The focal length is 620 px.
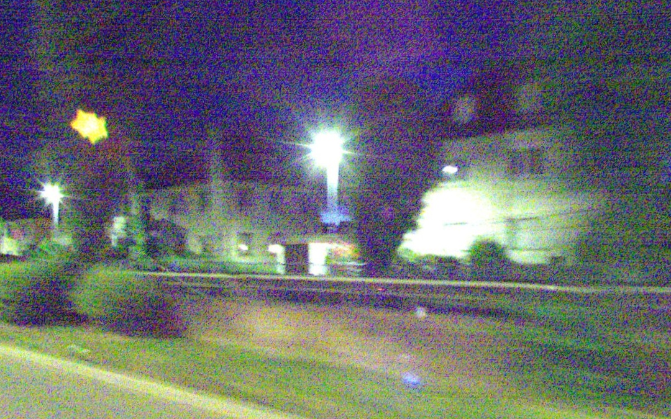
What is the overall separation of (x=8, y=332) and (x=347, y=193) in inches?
386

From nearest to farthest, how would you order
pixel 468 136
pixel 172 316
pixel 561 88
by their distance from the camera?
pixel 561 88 < pixel 172 316 < pixel 468 136

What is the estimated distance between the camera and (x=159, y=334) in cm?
992

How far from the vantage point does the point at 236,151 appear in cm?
4307

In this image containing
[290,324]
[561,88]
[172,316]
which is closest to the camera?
[561,88]

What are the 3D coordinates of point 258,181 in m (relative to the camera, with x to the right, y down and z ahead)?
(-5.03, -1.75, 41.24)

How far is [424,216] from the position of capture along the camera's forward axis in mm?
17813

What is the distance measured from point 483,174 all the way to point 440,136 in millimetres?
9177

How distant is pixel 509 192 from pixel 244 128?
23.7 m

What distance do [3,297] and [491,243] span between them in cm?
1778

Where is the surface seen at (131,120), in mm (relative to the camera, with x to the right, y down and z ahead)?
(-3988, -1681, 12434)

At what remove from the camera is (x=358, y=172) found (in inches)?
715

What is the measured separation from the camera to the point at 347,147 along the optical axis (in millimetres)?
18205

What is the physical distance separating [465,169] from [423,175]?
430 inches

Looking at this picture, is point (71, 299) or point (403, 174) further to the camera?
point (403, 174)

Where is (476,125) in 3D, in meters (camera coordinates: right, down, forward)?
(6.39, -3.72, 28.05)

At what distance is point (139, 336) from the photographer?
9642mm

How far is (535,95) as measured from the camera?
17.8ft

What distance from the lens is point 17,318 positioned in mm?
11315

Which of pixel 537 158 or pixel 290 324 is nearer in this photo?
pixel 290 324

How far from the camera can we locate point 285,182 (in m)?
43.1

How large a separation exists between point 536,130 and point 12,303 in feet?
67.1

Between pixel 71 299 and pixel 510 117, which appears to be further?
pixel 510 117
